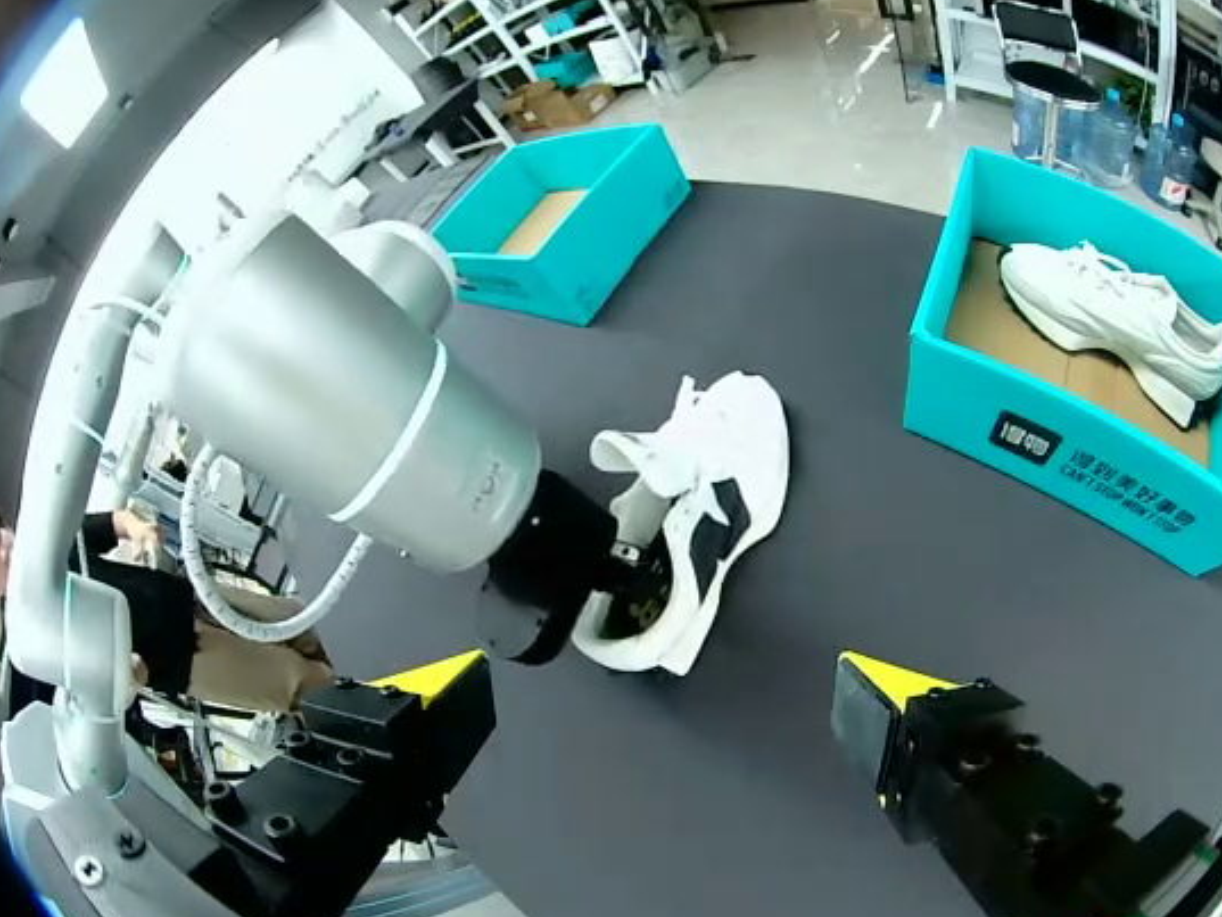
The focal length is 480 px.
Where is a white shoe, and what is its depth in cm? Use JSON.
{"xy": [708, 494], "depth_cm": 38.6}
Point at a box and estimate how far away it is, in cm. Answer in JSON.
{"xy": [608, 194], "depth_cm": 53.7}
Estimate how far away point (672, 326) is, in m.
0.561
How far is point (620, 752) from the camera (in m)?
0.404
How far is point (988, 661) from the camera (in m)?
0.312
